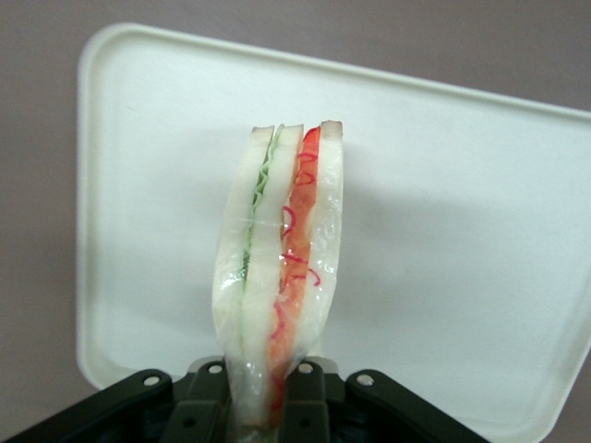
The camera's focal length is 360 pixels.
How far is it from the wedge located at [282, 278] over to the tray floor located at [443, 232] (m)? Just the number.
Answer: 0.170
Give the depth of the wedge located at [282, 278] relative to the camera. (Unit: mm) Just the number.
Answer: 124
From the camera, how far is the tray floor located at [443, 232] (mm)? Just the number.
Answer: 253
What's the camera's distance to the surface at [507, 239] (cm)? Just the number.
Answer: 25.4
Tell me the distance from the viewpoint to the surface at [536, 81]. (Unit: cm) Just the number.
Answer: 22.7
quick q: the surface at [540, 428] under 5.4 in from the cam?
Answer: Nope
